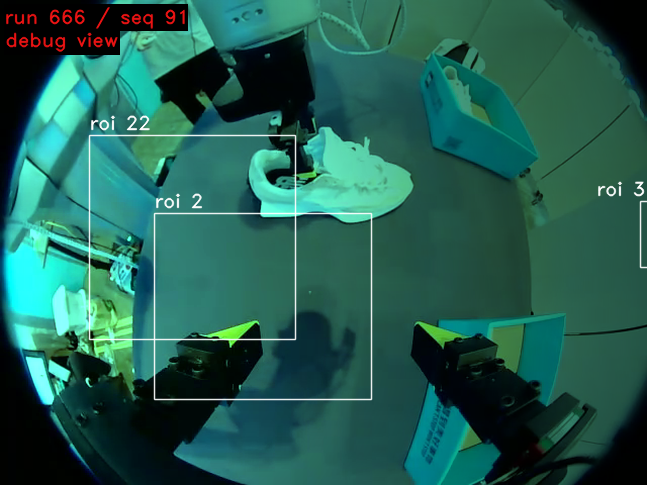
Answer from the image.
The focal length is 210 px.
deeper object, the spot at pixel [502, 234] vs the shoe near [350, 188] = the spot at pixel [502, 234]
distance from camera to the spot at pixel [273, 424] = 281 millimetres
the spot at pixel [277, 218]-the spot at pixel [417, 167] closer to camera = the spot at pixel [277, 218]
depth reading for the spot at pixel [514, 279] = 397 millimetres
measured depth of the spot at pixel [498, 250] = 409 millimetres
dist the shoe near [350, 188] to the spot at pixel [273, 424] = 444 millimetres
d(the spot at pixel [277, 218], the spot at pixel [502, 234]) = 532 millimetres
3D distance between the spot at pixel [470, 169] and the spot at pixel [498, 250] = 224 millimetres
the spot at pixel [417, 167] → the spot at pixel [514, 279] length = 375 millimetres
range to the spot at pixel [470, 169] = 458 millimetres
